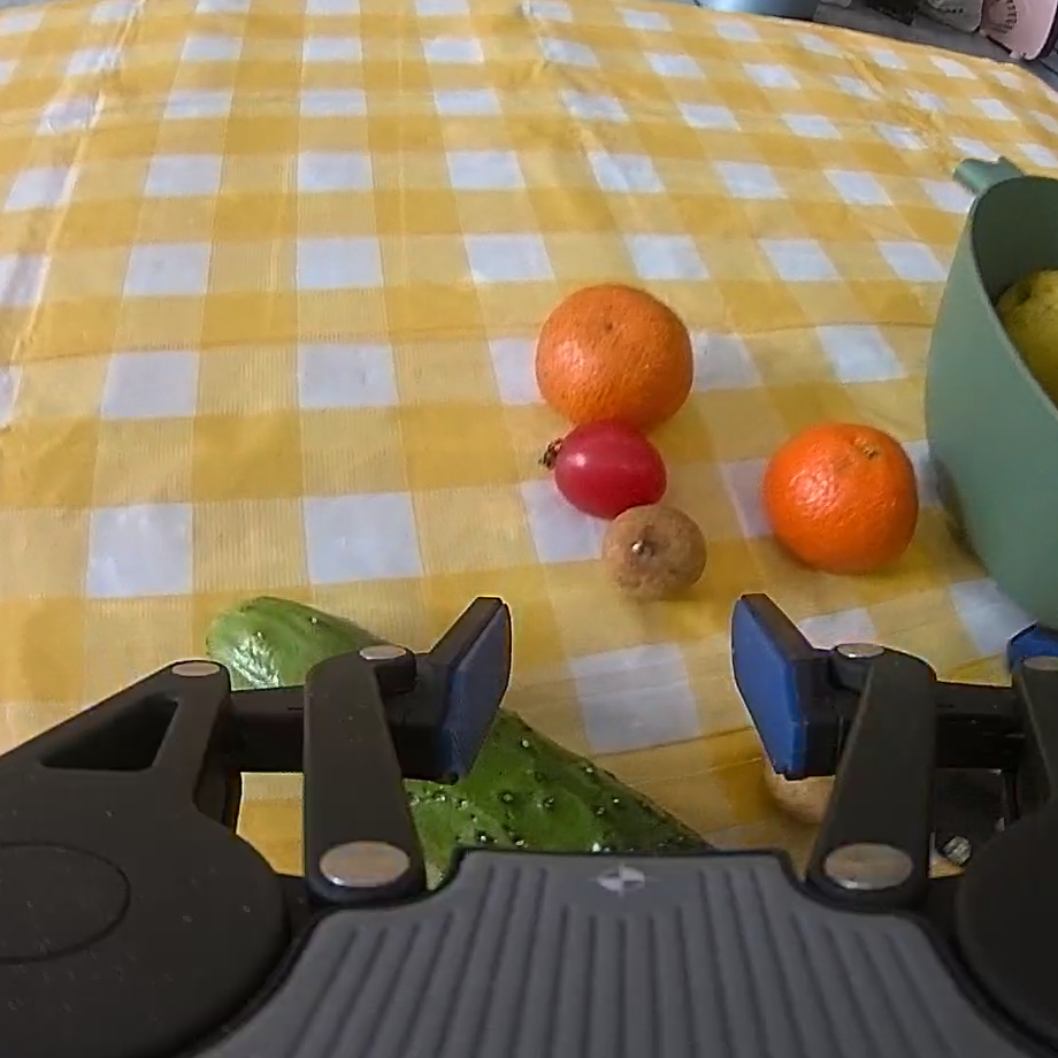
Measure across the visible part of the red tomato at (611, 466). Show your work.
True span ≈ 2.8 cm
Edge pixels: (562, 494), (652, 445)
Span in the image = √((652 − 562)² + (494 − 445)²) = 102 px
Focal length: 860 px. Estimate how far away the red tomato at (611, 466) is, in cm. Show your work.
Distance = focal length × true span / span in the image = 860 × 2.8 / 102 = 23.6 cm
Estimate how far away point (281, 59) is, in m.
0.38
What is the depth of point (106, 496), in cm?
21.1
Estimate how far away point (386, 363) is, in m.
0.27
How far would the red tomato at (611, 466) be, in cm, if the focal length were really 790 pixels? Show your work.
Distance = focal length × true span / span in the image = 790 × 2.8 / 102 = 21.7 cm
